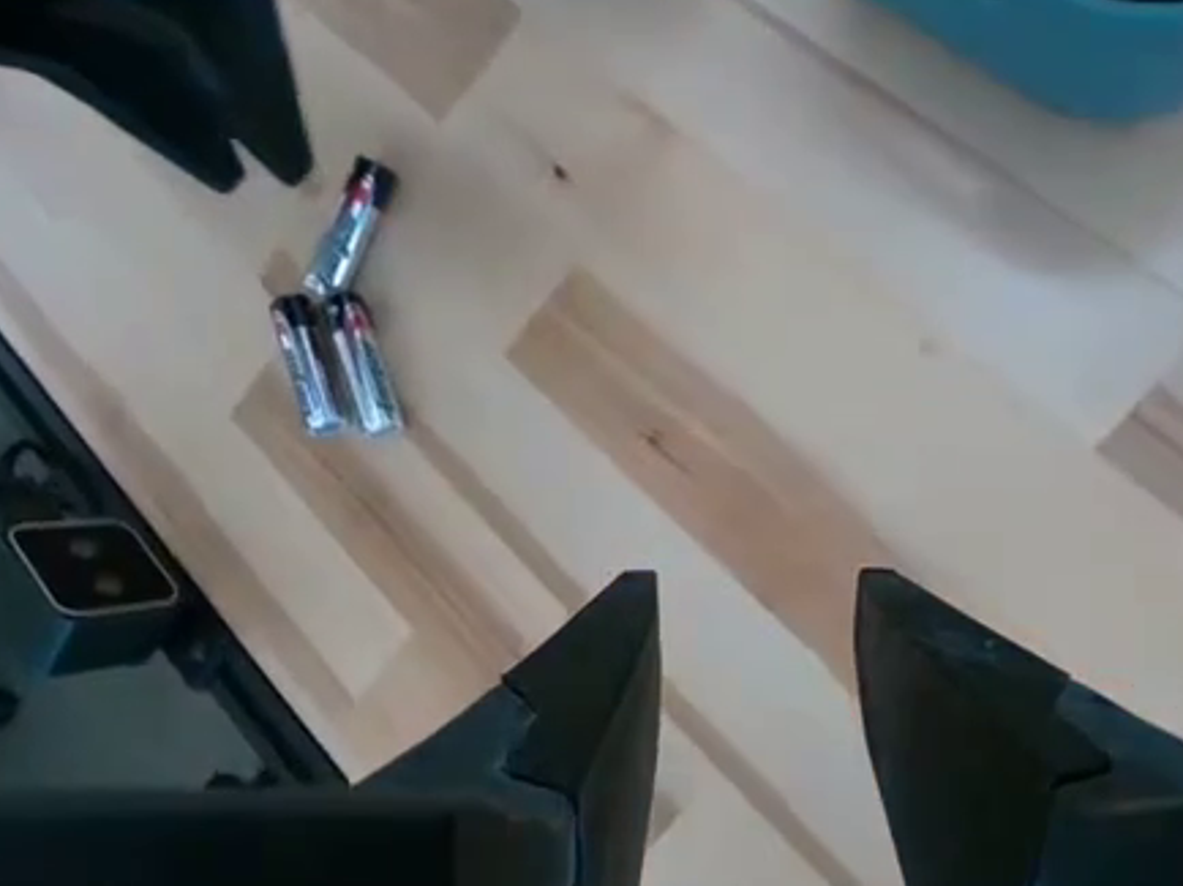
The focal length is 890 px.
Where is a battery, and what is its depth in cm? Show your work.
Position in the image: (293, 309)
Edge pixels: (290, 296), (324, 434)
Apparent size = √((324 - 290)² + (434 - 296)²) = 142 px
Actual size ≈ 5.0 cm
Depth = focal length × actual size / apparent size = 890 × 5.0 / 142 = 31.3 cm
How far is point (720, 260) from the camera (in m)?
0.265
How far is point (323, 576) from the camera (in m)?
0.305
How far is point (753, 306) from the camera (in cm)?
26.1
